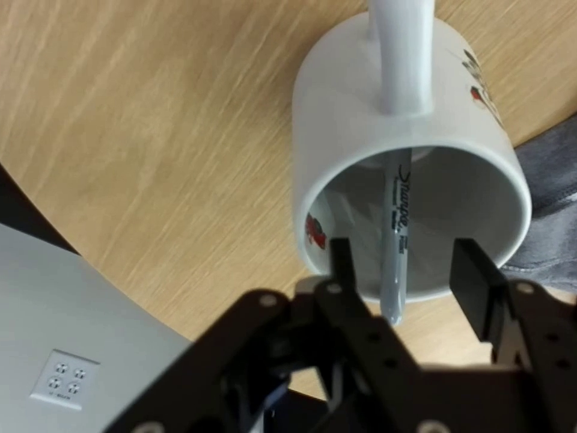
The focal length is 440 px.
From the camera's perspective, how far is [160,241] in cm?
33.4

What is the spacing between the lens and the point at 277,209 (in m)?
0.304

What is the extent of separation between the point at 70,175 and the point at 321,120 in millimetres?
196

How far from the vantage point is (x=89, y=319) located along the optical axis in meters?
1.316

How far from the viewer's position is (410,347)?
422 millimetres

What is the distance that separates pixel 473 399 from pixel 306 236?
0.097m

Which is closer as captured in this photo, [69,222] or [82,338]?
[69,222]

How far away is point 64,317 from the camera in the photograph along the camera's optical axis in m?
1.278

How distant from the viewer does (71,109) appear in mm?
260

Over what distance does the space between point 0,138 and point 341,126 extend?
22.6 cm

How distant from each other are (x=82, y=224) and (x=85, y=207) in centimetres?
1.8

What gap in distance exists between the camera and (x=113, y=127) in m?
0.266

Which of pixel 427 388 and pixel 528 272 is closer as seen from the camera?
pixel 427 388

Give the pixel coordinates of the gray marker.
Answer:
(395, 241)

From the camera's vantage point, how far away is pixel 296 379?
479 mm

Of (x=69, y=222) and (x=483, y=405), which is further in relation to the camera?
(x=69, y=222)

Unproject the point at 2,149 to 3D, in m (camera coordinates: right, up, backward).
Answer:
(-0.174, 0.041, -0.283)

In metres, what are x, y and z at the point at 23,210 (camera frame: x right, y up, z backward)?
(-0.796, 0.019, -1.396)
